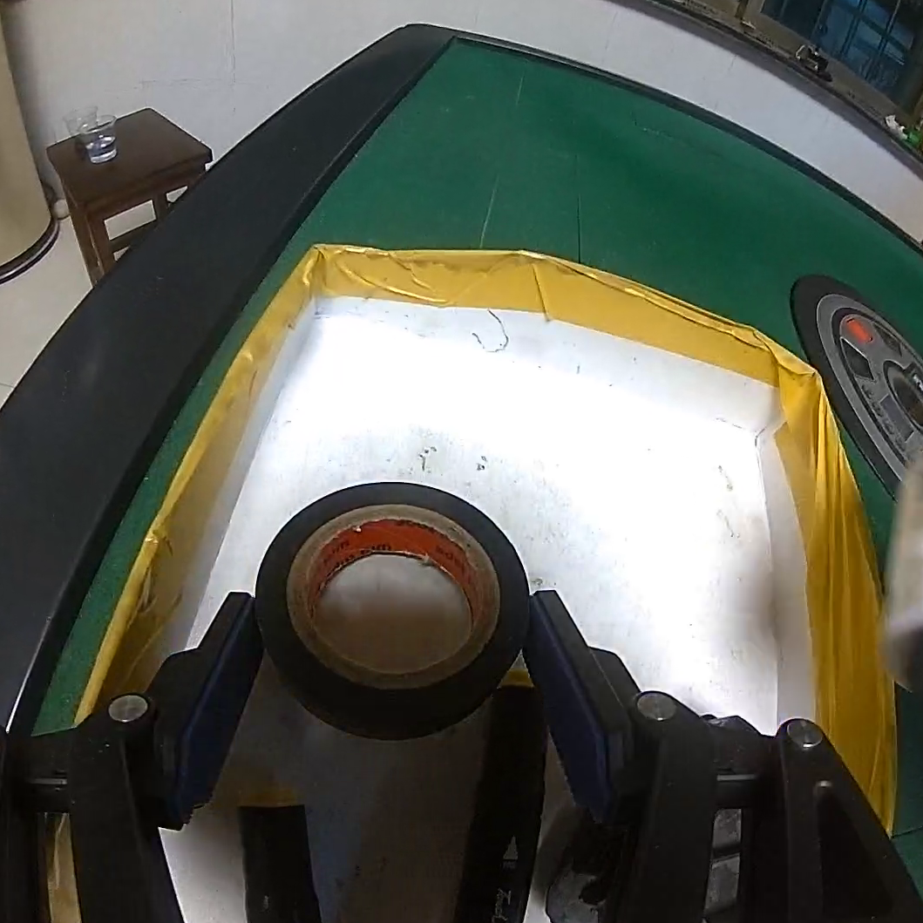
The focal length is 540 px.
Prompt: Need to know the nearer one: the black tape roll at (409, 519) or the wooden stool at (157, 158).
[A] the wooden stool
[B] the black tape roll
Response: B

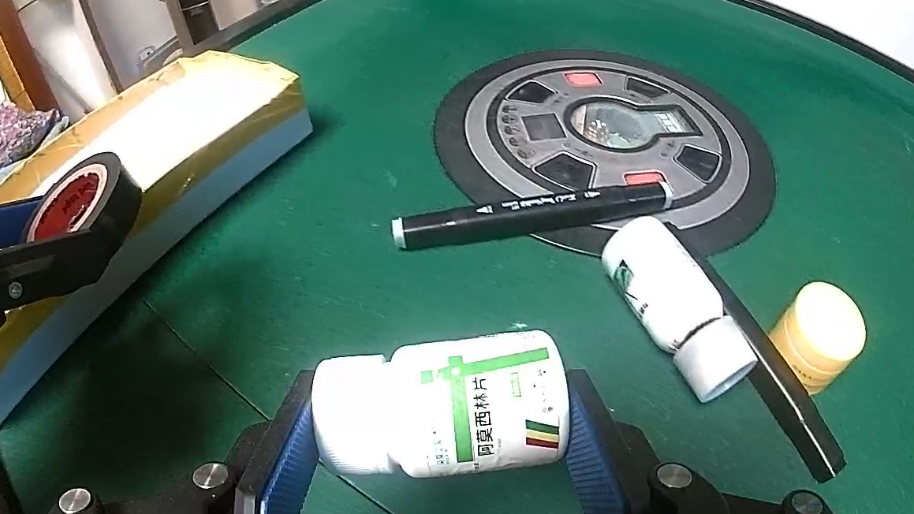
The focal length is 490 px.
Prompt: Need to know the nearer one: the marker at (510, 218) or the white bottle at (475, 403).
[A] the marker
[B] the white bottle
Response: B

